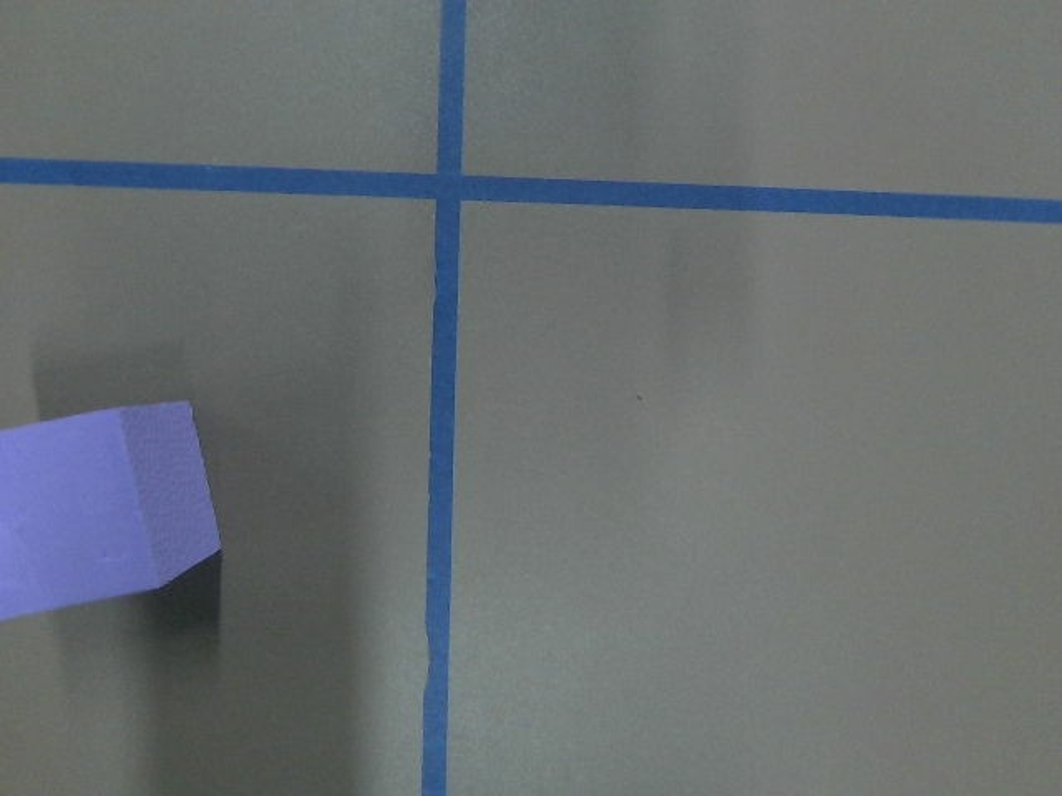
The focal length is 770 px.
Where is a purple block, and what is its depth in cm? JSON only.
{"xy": [102, 506], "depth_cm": 24.9}
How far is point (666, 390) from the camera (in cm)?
32.0
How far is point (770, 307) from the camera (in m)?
0.32
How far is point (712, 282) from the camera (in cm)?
32.0
